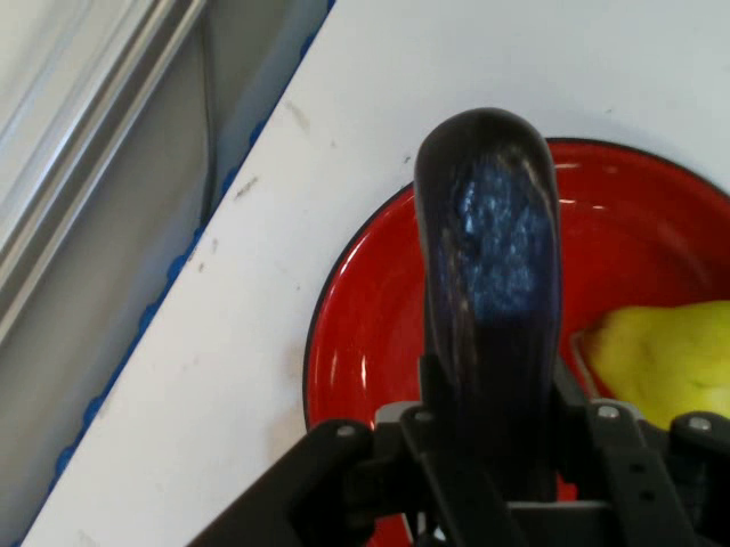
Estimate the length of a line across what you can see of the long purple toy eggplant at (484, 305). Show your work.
Real span ≈ 2.9 cm
Edges: (427, 309), (560, 300)
Span in pixels = √((560 − 427)² + (309 − 300)²) = 133 px
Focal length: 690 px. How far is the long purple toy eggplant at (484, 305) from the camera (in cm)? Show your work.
Depth = focal length × real span ÷ span in pixels = 690 × 2.9 ÷ 133 = 15.0 cm
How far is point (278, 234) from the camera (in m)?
0.413
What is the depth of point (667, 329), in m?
0.307
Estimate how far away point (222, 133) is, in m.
0.674
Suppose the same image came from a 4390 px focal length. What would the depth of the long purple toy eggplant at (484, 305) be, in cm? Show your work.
Depth = focal length × real span ÷ span in pixels = 4390 × 2.9 ÷ 133 = 95.7 cm
